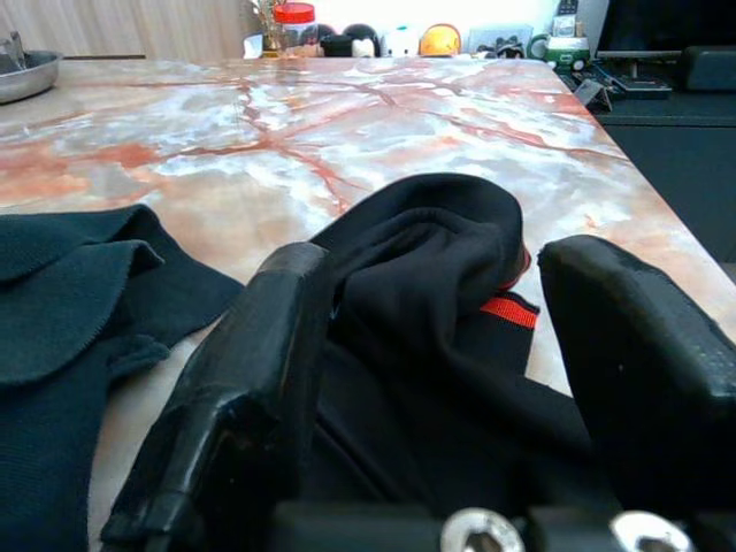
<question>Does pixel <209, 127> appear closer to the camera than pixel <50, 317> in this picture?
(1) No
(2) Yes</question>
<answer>(1)</answer>
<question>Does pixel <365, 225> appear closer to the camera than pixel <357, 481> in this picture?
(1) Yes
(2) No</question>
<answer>(2)</answer>
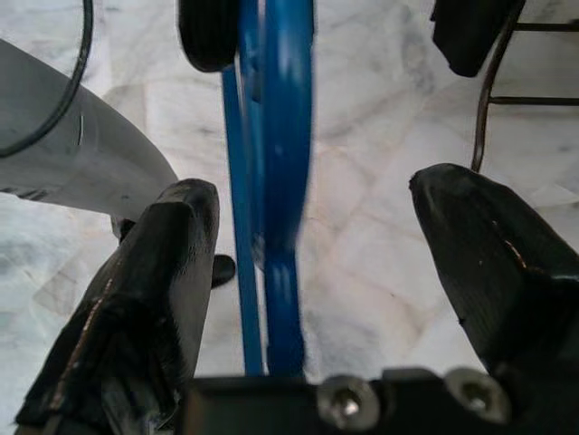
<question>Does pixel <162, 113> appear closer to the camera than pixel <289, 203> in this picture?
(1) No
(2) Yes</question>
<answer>(1)</answer>
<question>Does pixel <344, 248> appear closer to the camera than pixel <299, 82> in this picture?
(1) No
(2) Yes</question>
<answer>(1)</answer>
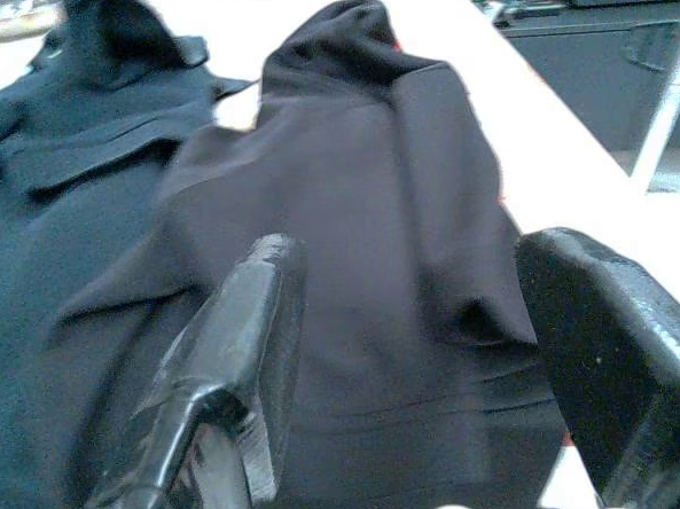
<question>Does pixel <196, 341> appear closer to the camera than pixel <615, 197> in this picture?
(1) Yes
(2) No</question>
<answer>(1)</answer>
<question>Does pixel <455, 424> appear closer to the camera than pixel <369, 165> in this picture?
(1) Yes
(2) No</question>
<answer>(1)</answer>
